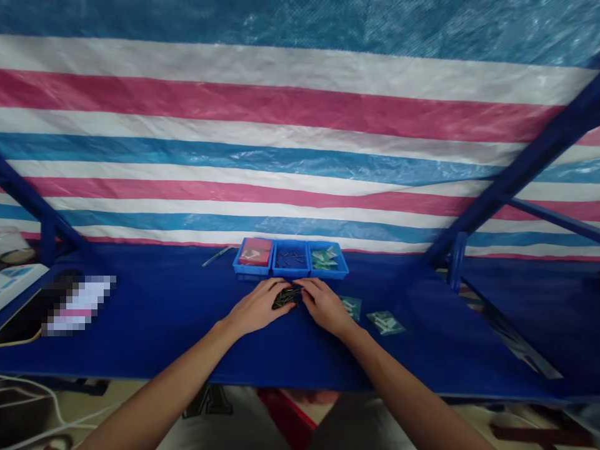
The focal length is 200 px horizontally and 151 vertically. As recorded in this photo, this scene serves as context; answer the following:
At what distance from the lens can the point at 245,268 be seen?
499 millimetres

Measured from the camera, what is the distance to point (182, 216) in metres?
0.546

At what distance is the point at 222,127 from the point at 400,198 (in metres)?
0.487

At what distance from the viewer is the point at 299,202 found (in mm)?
563

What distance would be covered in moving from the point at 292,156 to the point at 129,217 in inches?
20.54

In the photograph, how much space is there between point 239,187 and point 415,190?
447mm

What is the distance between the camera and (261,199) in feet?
1.816

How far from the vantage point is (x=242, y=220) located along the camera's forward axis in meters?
0.588

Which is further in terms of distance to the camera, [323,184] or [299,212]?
[299,212]

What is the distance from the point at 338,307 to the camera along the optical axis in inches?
16.32

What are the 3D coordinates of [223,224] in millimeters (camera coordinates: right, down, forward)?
(-240, -4, 589)

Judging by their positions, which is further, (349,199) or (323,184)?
(349,199)

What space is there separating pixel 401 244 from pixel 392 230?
7.4cm

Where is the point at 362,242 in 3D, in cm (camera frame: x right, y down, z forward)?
(19.1, 7.2, 64.1)

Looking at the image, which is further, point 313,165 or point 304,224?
point 304,224

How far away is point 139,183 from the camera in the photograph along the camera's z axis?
0.467 m

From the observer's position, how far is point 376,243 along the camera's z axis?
642mm

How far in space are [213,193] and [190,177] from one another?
0.079m

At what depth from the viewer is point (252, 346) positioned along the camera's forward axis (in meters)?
0.352

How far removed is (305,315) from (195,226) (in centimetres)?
44.6

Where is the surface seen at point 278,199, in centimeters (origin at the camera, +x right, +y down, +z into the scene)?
(-6.3, -9.6, 55.6)
